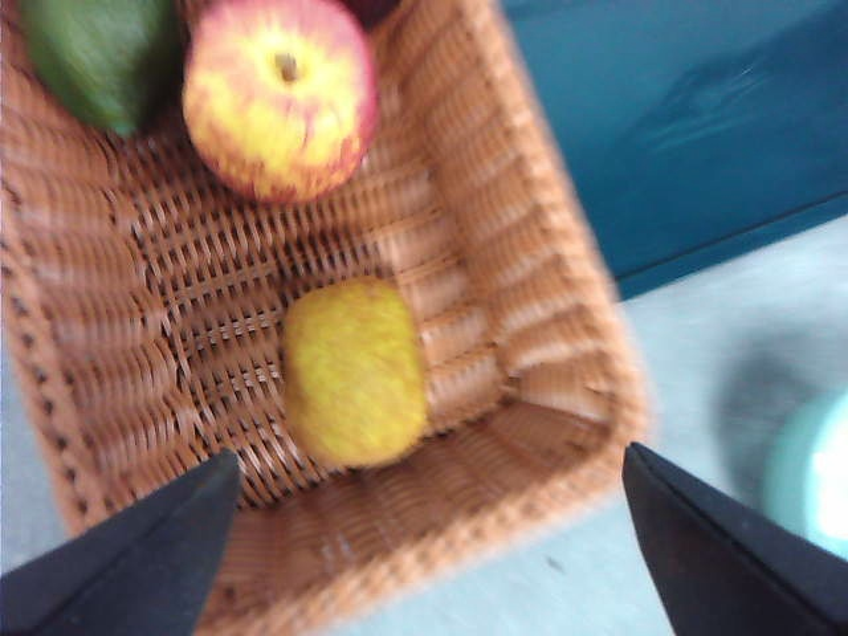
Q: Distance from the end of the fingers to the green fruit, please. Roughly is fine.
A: Estimated at 19 cm.
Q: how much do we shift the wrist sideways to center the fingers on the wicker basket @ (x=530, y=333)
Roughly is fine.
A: Approximately 4 cm right.
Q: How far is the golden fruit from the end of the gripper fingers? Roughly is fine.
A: Something like 9 cm.
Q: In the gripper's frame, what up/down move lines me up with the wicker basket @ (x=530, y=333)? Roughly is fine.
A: It's 2 cm down in the gripper's frame.
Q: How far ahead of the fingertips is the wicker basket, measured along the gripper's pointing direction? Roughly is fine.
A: 13 cm in the pointing direction.
